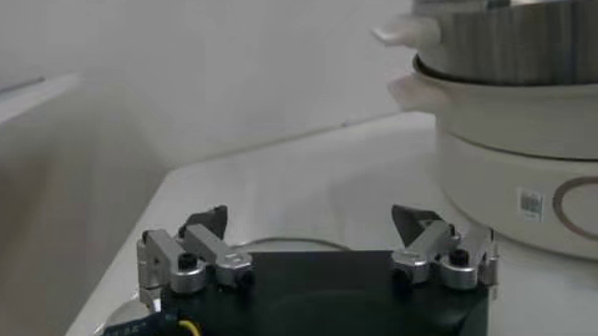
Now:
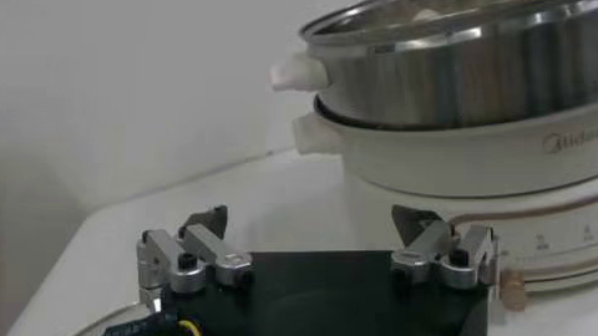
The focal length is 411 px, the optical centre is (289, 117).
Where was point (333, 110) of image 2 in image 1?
[436, 69]
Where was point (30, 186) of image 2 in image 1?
[122, 141]
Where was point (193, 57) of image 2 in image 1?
[277, 26]
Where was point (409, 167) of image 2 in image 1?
[517, 125]
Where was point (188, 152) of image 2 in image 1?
[267, 118]
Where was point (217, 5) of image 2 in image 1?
out of view
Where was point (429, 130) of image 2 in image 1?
[545, 86]
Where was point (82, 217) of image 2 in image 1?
[166, 173]
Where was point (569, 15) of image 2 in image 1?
out of view
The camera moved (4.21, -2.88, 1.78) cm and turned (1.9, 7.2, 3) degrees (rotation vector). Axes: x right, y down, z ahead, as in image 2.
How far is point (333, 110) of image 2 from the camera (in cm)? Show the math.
Same point in image 1: (436, 69)
Lens distortion: small
Without the rotation = (436, 69) rotated by (-1.9, -7.2, -3) degrees = (377, 78)
Parallax in x = 377 - 333 = 44 px
Pixels from centre = 377 - 289 = 88 px
Depth = (focal length * move right - pixels from centre * move ahead) / parallax = (411 * 4.21 - 88 * 1.78) / 44 = (1730.31 - 156.64) / 44 = 1573.67 / 44 = 35.8 cm
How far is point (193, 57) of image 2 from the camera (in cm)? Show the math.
Same point in image 1: (277, 26)
Lens distortion: small
Without the rotation = (277, 26) rotated by (-1.9, -7.2, -3) degrees = (221, 41)
Parallax in x = 221 - 193 = 28 px
Pixels from centre = 221 - 289 = -68 px
Depth = (focal length * move right - pixels from centre * move ahead) / parallax = (411 * 4.21 - (-68) * 1.78) / 28 = (1730.31 - (-121.04)) / 28 = 1851.35 / 28 = 66.1 cm
